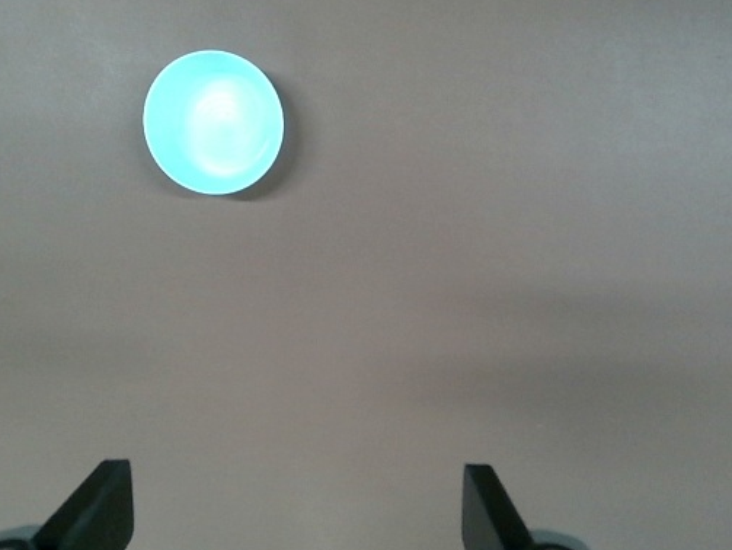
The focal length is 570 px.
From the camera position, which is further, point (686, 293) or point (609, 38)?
point (686, 293)

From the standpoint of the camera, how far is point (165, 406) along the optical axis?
1.844 ft

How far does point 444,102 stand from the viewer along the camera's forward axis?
0.513 m

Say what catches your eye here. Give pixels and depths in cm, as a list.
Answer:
- blue bowl [214,124]: 49.9 cm

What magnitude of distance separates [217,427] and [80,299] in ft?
0.610

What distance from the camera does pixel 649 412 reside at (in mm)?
581

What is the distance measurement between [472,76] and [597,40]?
0.115m

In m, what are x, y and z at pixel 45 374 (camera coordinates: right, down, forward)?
(-0.323, 0.101, 0.551)

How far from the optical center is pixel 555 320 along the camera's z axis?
0.558m

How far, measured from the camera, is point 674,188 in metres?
0.537

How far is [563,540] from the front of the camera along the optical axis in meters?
0.607

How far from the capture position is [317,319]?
54.9 cm

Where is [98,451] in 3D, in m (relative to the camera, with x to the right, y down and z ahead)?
(-0.278, 0.184, 0.569)

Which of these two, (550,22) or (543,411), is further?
(543,411)

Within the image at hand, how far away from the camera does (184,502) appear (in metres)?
0.584

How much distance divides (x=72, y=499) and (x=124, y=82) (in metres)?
0.463

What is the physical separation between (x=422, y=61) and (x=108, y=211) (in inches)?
12.71

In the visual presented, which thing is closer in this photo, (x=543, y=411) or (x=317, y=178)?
(x=317, y=178)
